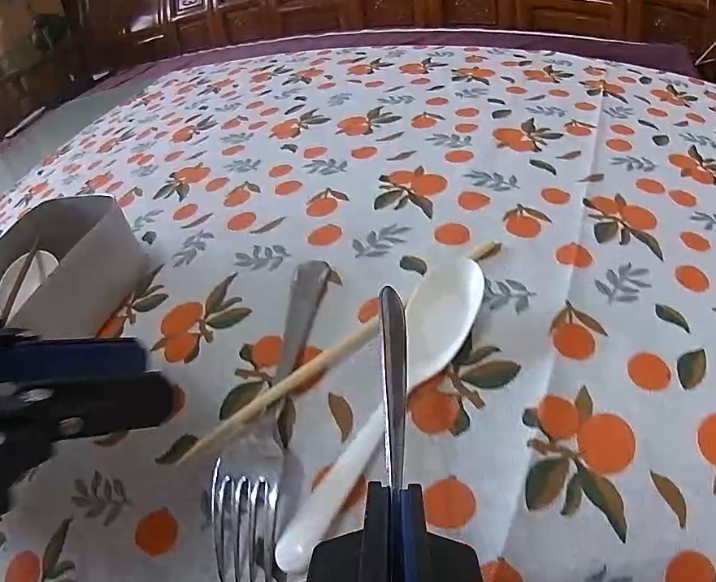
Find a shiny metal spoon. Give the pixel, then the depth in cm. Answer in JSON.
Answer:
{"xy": [394, 382], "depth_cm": 14.6}

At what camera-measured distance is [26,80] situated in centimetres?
149.4

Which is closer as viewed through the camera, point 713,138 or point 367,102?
point 713,138

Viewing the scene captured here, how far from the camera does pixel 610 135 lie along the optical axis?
14.20 inches

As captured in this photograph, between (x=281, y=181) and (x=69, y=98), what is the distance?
1.647 meters

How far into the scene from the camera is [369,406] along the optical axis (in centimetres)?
20.7

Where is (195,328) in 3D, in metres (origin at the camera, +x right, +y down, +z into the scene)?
(-0.090, 0.019, 0.266)

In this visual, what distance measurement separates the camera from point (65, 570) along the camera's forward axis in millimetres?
169

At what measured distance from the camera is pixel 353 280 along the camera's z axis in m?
0.270

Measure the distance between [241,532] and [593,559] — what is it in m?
0.131

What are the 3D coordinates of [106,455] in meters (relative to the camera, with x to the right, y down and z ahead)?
(-0.124, 0.075, 0.212)

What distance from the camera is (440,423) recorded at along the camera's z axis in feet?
0.640

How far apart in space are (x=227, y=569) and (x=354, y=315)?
0.134 meters

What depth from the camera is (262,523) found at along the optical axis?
0.172 m

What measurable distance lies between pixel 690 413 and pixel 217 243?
29.1 cm

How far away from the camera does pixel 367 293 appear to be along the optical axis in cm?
26.0

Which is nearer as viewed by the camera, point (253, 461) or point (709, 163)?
point (253, 461)

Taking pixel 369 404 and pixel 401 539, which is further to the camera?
pixel 369 404
